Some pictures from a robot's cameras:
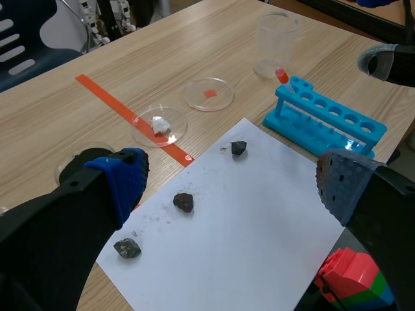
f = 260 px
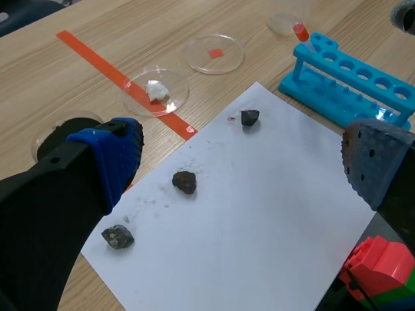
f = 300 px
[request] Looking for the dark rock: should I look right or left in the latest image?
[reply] left
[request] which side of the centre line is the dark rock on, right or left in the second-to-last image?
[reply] left
